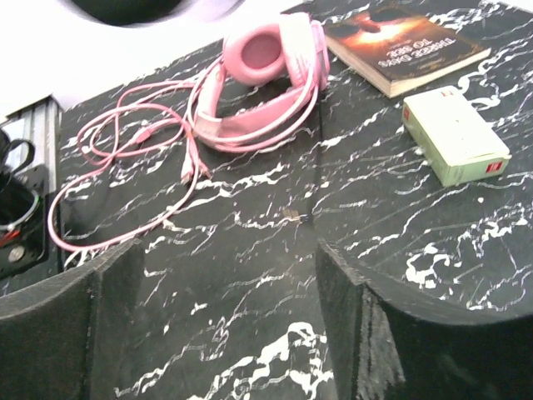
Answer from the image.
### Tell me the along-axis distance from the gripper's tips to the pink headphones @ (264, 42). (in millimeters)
roughly 412 mm

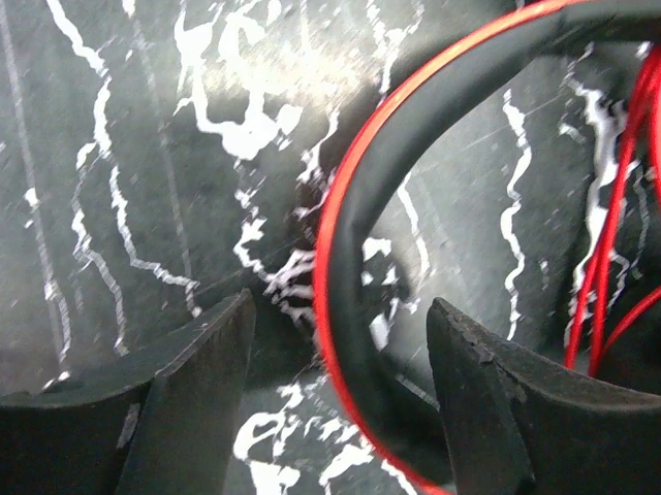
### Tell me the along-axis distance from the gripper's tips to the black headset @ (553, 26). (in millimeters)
roughly 50 mm

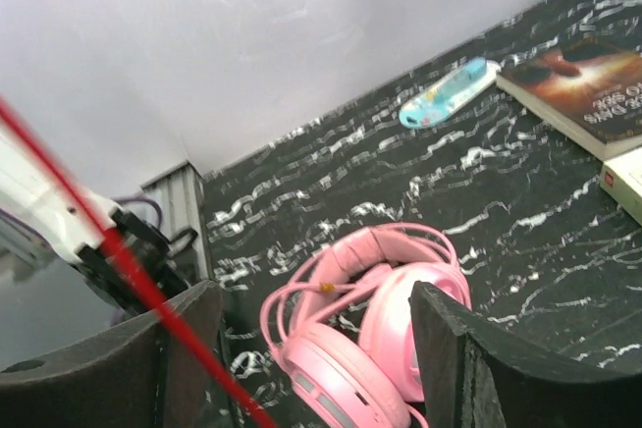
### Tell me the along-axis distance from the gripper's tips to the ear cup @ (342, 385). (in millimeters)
roughly 24 mm

